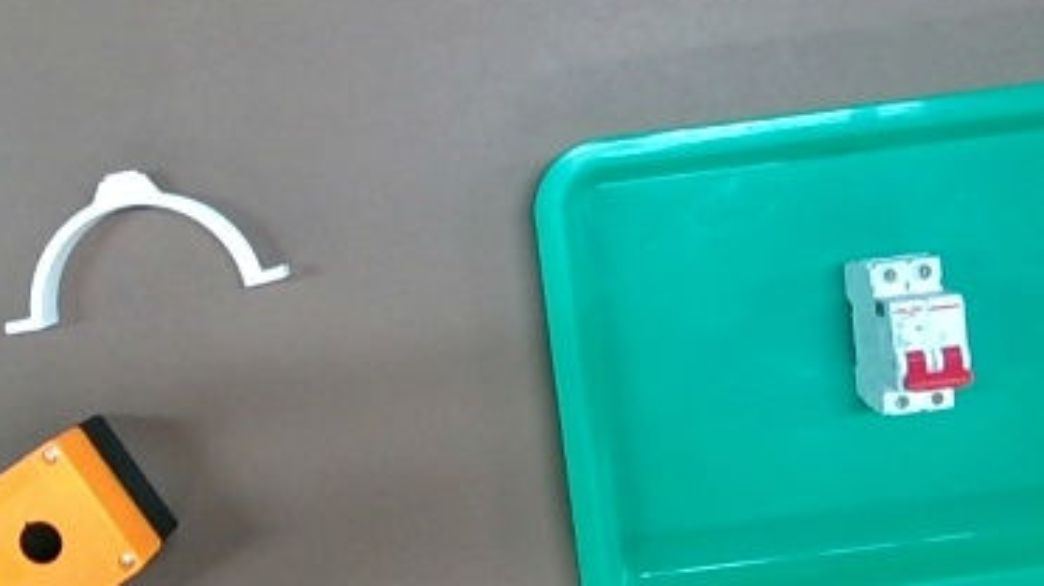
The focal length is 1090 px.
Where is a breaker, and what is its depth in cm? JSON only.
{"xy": [910, 326], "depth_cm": 51.7}
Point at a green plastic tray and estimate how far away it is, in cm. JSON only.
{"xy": [736, 478], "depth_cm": 58.7}
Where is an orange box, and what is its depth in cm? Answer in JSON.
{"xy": [68, 522], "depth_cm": 52.9}
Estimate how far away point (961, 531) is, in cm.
58.6
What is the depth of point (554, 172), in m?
0.552
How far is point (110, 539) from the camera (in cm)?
52.9
